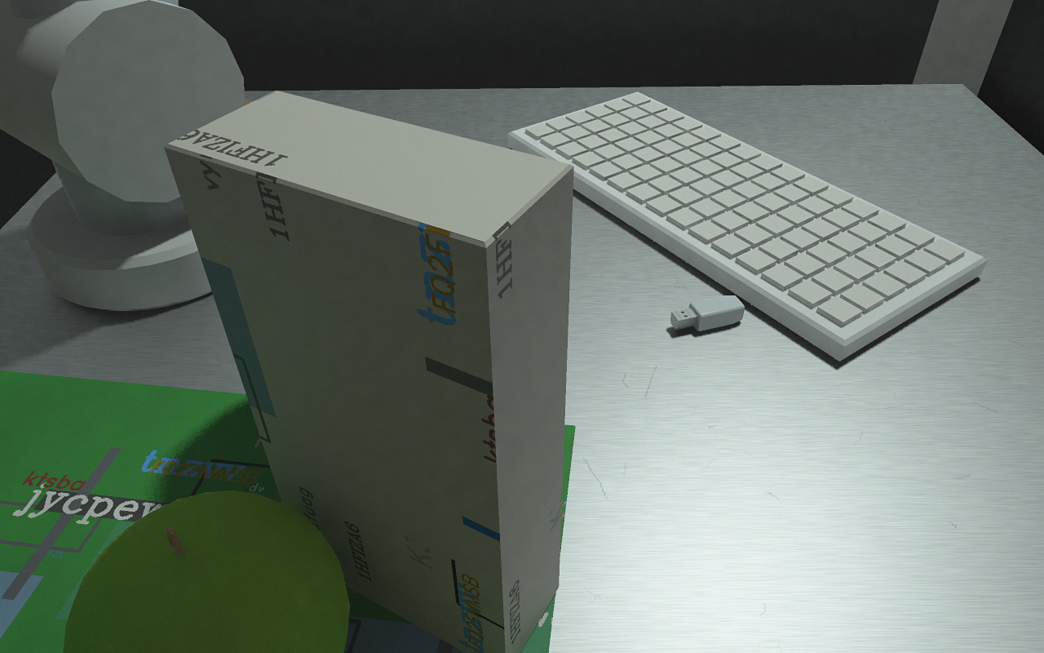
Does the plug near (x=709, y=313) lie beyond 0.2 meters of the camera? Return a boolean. True
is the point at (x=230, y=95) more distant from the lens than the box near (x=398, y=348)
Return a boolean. True
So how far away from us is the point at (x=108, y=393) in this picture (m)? Roughly 0.381 meters
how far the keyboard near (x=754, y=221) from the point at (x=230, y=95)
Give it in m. Roughly 0.312 meters
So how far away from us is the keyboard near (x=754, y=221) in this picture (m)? Roughly 0.473 meters
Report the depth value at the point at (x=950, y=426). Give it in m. Roughly 0.360 meters
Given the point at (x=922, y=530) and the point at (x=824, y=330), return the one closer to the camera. The point at (x=922, y=530)
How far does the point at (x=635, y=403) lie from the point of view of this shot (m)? Roughly 0.373 meters
